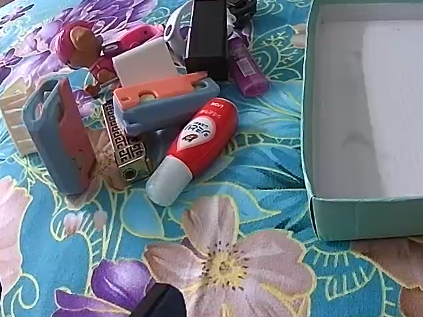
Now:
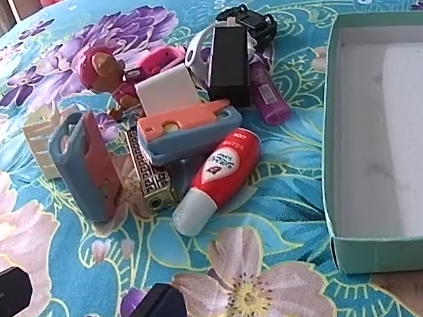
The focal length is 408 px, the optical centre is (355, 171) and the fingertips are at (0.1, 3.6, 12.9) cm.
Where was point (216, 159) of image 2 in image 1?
[192, 127]
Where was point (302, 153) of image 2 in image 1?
[281, 124]
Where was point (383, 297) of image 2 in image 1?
[365, 264]
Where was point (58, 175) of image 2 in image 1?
[33, 150]
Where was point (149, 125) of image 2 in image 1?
[125, 94]
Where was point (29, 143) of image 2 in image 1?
[5, 118]
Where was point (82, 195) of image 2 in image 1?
[57, 168]
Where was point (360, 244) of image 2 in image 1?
[339, 204]
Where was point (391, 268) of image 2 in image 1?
[372, 234]
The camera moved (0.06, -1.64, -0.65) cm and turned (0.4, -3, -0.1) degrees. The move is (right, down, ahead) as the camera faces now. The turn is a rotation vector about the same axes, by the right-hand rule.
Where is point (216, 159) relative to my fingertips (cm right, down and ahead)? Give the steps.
Same point in image 1: (192, 127)
Lens distortion: significant, but it mostly cancels in the depth
Without the rotation = (192, 127) rotated by (-0.4, 3, 0.1) degrees = (216, 130)
Parallax in y = 130 - 159 = -29 px
Pixels from centre = 130 - 171 = -41 px
Depth = (focal length * move down - pixels from centre * move ahead) / parallax = (408 * (-1.64) - (-41) * (-0.65)) / (-29) = (-669.12 - 26.65) / (-29) = -695.77 / (-29) = 24.0 cm
Right of the camera ≈ -8.5 cm
Down from the camera ≈ -0.7 cm
From the fingertips = (right, down, depth) - fingertips = (-8.5, -0.7, 24.0) - (0.1, 3.6, 12.9) = (-8.6, -4.3, 11.1) cm
Is that point where the fingertips would close? no
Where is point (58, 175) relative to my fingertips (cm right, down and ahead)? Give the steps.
Same point in image 1: (33, 150)
Lens distortion: too large to triangulate
Depth ≈ 24.4 cm
Right of the camera ≈ -22.0 cm
Down from the camera ≈ 0.3 cm
From the fingertips = (right, down, depth) - fingertips = (-22.0, 0.3, 24.4) - (0.1, 3.6, 12.9) = (-22.1, -3.3, 11.5) cm
Is that point where the fingertips would close? no
